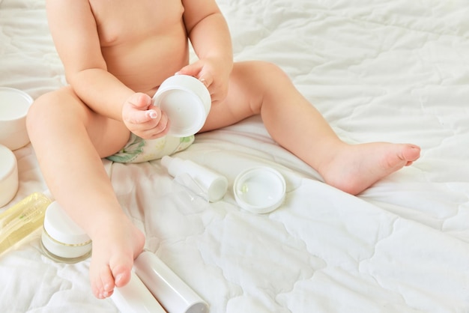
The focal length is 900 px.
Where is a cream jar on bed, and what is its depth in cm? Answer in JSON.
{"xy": [64, 236], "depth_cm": 94.9}
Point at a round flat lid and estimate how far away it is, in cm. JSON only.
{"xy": [259, 189], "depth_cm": 104.5}
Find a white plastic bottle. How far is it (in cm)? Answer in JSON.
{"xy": [198, 176], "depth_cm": 103.9}
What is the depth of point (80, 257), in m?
0.967
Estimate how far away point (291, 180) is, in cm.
104.4
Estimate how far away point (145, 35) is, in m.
1.102
